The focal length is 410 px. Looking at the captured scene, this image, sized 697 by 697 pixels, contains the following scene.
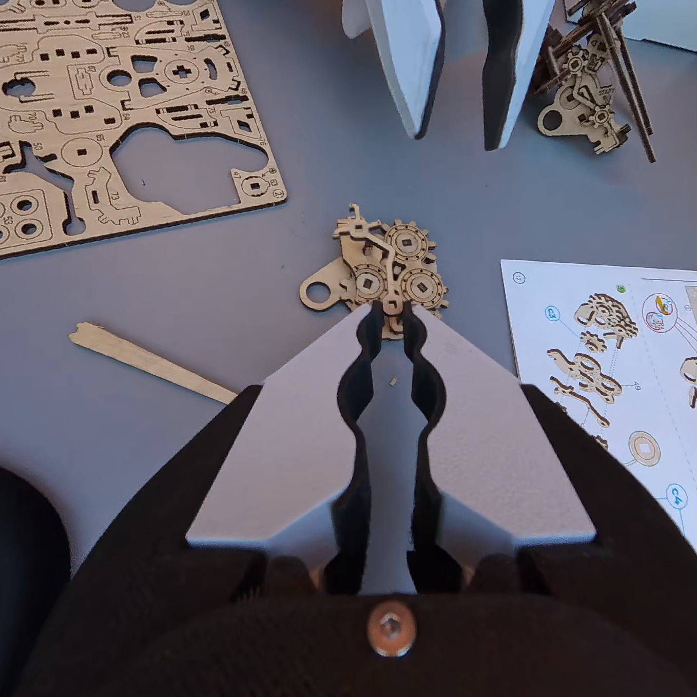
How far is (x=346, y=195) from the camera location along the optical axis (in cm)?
19.8

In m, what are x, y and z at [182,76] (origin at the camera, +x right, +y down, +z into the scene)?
(-0.077, -0.133, 0.211)

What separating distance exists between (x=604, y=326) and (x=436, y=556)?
0.133 m

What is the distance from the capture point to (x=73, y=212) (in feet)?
0.607

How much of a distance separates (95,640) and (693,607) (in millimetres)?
78

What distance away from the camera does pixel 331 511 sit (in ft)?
0.230

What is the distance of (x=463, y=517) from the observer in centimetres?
6.6

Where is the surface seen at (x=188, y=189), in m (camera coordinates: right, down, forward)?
(-0.067, -0.071, 0.192)

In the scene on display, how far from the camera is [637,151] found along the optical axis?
22.5 centimetres

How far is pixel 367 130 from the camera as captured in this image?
0.211 m

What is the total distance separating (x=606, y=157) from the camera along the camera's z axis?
8.70 inches

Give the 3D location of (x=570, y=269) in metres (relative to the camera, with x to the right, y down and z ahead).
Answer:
(0.115, -0.040, 0.196)

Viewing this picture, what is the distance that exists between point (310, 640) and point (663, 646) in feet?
0.144

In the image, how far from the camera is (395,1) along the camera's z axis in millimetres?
115

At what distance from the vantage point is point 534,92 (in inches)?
8.57
